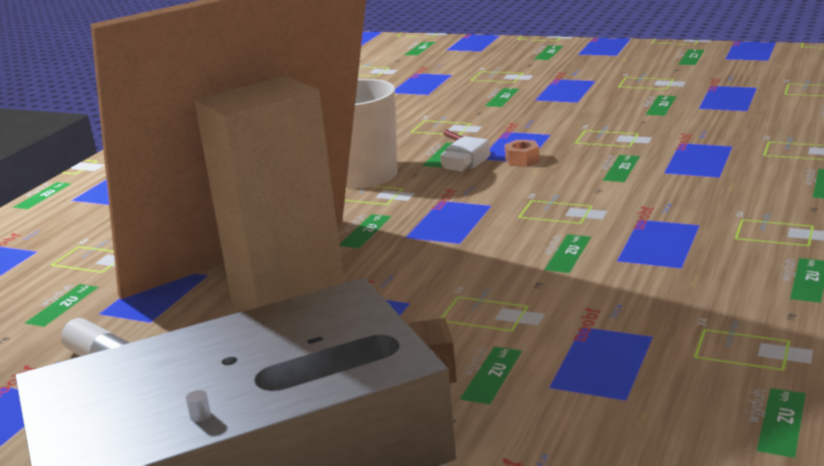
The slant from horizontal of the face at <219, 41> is 68°.
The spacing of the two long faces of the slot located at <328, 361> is 2.4 cm.
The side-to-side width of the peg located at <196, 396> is 1.0 cm.
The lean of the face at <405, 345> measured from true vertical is 90°.
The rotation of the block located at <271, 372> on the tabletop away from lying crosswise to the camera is 24°.
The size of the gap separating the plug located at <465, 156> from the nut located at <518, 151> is 1.5 cm.
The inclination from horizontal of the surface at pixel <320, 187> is 90°.
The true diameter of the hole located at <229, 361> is 0.8 cm.
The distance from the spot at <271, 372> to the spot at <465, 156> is 38.1 cm.
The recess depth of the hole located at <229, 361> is 0.3 cm.
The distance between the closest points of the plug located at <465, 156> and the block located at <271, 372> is 28.0 cm.
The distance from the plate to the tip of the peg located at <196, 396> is 1.1 cm.
